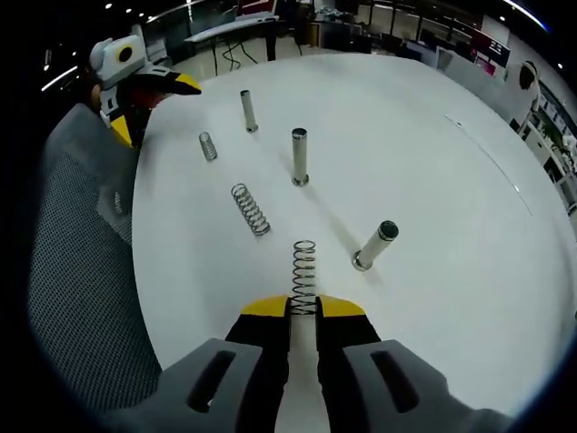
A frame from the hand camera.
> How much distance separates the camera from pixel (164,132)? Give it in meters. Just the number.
0.282
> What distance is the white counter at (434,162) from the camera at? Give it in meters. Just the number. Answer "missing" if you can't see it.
0.194
